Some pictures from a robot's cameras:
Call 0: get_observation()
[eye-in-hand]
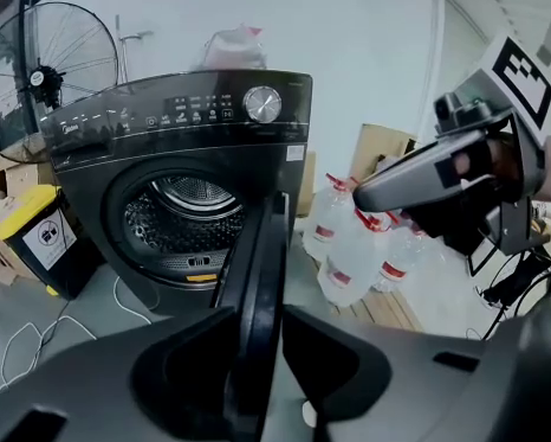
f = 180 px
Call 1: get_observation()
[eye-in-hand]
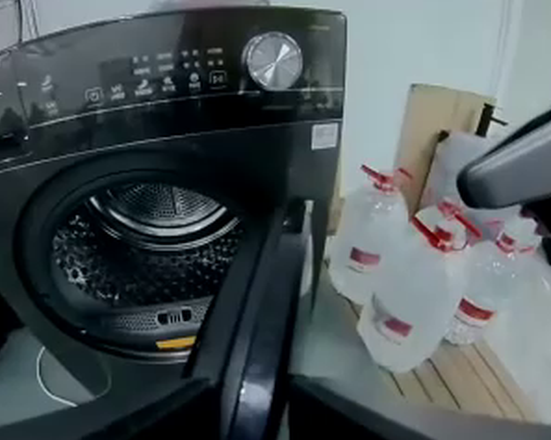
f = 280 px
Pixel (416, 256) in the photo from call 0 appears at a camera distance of 94 cm.
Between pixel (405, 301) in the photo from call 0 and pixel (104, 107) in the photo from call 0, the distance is 166 cm.
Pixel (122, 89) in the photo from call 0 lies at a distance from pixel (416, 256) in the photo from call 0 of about 142 cm.
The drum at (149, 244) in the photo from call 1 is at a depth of 82 cm.
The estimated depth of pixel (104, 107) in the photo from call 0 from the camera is 20 cm.
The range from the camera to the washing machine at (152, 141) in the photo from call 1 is 30 cm.
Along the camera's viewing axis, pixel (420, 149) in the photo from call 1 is 134 cm out.
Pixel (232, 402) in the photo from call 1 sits 9 cm from the camera.
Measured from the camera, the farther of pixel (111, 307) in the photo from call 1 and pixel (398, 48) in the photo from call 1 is pixel (398, 48) in the photo from call 1.
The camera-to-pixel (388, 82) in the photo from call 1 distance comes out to 114 cm.
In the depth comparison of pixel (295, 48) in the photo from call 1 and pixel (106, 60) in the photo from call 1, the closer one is pixel (106, 60) in the photo from call 1.
